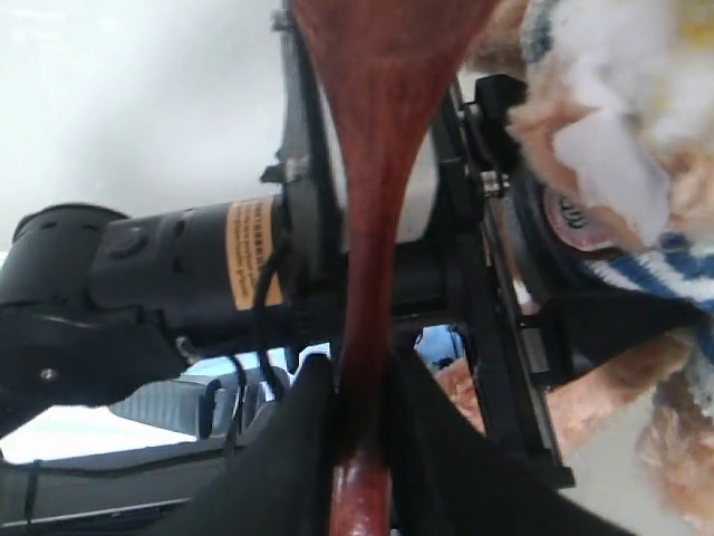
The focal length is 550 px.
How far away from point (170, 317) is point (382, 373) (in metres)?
0.09

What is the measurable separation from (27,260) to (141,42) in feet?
1.90

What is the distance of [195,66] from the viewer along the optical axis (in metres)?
0.69

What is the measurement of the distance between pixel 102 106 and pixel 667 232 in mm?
763

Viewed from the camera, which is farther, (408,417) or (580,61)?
(580,61)

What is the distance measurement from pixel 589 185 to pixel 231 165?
72.1cm

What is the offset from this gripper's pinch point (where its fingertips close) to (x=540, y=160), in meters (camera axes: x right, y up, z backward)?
(0.045, 0.052, -0.013)

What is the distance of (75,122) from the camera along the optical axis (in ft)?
2.48

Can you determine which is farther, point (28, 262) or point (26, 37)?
point (26, 37)

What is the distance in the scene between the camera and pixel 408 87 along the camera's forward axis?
104 mm

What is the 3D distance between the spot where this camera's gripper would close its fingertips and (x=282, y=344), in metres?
0.06

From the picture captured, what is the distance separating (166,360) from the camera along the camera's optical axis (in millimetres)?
182

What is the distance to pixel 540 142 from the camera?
5.21 inches

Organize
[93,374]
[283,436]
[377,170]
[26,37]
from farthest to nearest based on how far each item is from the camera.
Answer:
[26,37] → [93,374] → [377,170] → [283,436]

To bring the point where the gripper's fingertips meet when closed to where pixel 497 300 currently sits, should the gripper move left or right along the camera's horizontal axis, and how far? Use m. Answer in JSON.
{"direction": "right", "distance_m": 0.044}

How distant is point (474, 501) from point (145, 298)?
0.14m

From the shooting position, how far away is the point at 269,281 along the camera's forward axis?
16.4cm

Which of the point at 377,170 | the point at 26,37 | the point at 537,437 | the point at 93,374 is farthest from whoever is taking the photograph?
the point at 26,37

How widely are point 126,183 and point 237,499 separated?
0.83m

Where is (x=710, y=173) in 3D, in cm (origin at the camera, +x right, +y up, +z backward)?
(6.7, 1.3, -10.4)

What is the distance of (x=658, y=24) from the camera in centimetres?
10.8

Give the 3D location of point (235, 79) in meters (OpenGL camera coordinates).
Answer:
(-0.152, 0.211, -0.705)

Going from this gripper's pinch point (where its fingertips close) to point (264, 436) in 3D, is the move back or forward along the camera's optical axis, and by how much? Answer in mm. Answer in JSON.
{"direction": "back", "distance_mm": 37}

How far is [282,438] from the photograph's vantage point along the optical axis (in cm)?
8.2

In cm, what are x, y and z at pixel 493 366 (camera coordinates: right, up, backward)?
(4.2, -3.6, -16.6)

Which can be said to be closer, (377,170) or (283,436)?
(283,436)

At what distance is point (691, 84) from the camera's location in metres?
0.10
